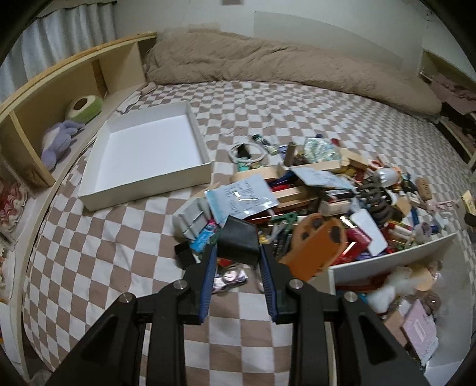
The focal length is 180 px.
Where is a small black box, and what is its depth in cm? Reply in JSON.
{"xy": [238, 242], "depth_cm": 11.9}
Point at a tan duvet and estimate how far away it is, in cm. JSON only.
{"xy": [283, 65], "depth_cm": 67.9}
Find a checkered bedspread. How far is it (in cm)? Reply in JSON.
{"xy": [98, 255], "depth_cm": 23.2}
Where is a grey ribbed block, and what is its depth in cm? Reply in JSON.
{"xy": [192, 217], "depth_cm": 26.5}
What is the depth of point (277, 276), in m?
0.083
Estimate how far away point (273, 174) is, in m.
0.317
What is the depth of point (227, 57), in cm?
65.7
